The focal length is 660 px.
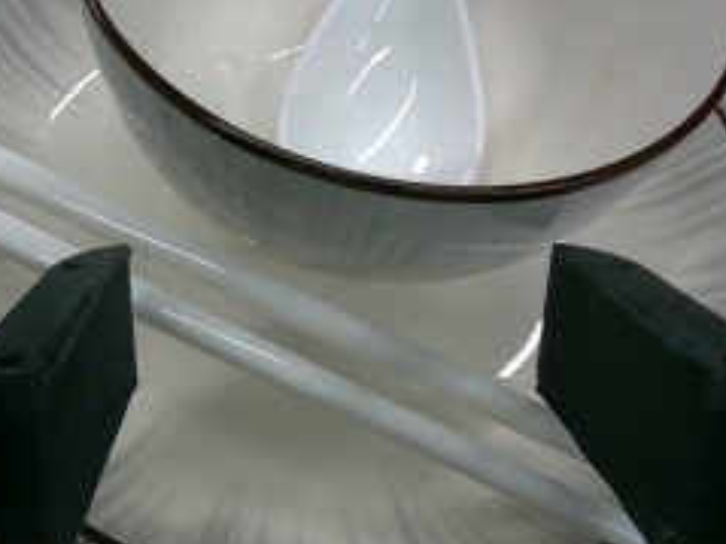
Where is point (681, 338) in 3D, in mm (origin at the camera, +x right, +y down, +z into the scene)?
(34, 7, 75)

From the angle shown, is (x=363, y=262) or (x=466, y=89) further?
(x=466, y=89)

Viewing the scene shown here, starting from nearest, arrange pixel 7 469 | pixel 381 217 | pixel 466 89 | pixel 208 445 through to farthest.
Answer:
pixel 7 469, pixel 381 217, pixel 208 445, pixel 466 89

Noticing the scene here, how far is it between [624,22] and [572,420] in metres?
0.08

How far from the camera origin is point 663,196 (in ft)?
0.54

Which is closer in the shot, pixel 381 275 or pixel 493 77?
pixel 381 275

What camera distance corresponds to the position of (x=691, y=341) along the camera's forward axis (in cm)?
7.5

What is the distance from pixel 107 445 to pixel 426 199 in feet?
0.17

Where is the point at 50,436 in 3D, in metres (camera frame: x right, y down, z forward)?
(-0.032, 0.017, 0.065)

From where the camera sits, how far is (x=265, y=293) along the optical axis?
0.10 m

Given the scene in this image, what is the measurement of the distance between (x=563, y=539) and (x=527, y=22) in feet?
0.35

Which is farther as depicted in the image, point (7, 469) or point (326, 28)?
point (326, 28)

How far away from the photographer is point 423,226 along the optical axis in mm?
90

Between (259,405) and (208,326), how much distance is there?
0.142 feet

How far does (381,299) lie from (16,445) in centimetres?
9.6

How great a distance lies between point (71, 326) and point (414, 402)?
0.08m

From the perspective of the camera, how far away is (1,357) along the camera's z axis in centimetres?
6.4

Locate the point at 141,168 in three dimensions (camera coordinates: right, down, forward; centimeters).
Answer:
(-5.4, -2.5, 15.4)

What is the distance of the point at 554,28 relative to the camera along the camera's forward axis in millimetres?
147

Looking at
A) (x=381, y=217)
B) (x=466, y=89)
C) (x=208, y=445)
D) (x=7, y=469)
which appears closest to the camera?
(x=7, y=469)

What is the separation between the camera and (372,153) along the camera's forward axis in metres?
0.14

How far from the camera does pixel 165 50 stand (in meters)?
0.13

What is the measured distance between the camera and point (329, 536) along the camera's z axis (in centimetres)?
11.3
